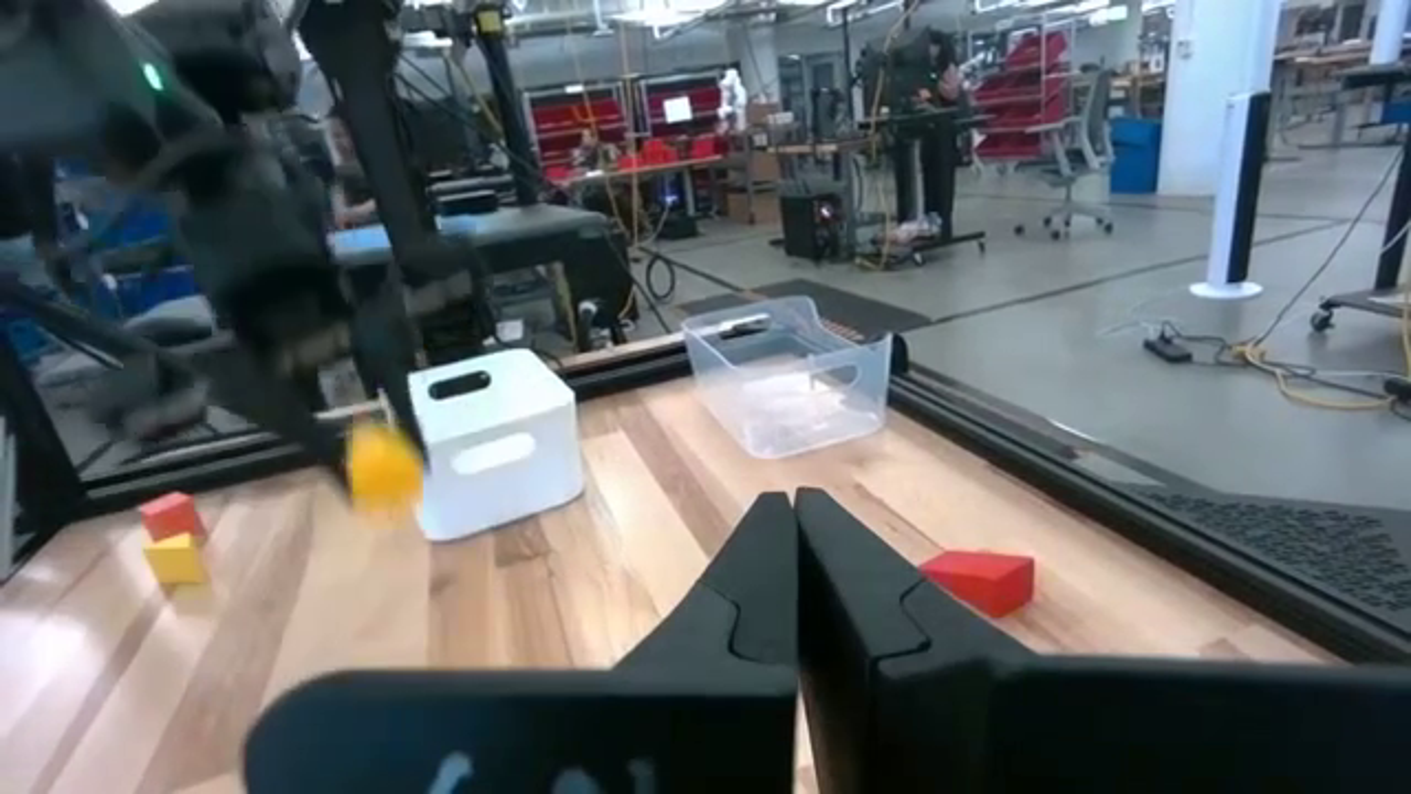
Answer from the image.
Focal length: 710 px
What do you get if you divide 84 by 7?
Twelve
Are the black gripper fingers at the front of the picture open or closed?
The front gripper's fingers are closed, with their tips together.
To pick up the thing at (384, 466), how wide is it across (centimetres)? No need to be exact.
approx. 3 centimetres
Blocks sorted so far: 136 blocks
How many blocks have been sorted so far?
136 blocks have been sorted so far.
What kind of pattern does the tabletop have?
Wood-grain planks in mixed tones
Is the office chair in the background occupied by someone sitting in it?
No, the chair is empty.
